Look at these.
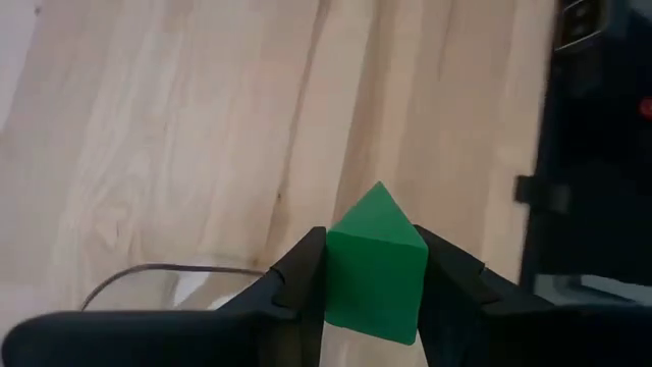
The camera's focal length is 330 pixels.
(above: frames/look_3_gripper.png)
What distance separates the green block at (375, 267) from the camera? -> Around 3.5 inches.
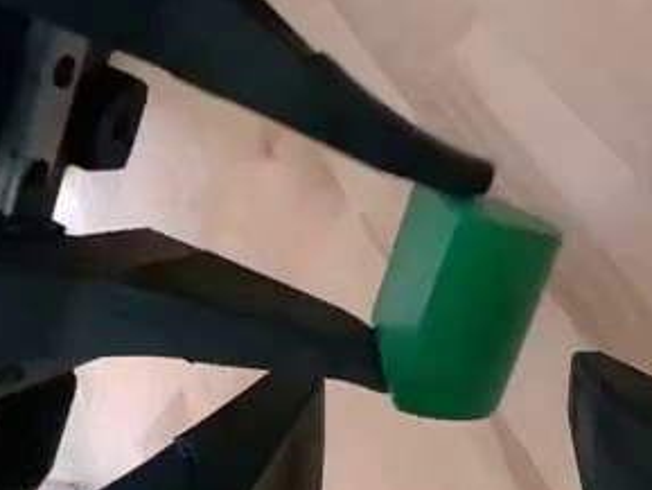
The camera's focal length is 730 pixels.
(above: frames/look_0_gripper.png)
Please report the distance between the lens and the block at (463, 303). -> Around 4.4 inches.
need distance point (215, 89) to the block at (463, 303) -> Around 2.0 inches.
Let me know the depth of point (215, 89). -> Around 4.6 inches.
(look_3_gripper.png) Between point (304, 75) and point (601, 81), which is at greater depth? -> Point (601, 81).
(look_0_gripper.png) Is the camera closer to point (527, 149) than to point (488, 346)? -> No.
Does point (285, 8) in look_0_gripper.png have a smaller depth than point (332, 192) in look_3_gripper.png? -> No.
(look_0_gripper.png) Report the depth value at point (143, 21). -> Around 4.5 inches.
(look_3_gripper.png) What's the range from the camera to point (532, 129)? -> Around 12.5 inches.
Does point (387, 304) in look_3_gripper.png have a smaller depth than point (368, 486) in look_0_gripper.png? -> Yes.
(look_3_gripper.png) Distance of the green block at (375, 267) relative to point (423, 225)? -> Around 8.2 inches.
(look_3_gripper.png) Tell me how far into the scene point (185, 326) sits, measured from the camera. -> Around 1.4 inches.
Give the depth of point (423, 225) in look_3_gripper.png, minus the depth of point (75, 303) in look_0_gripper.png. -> 6.3 inches.
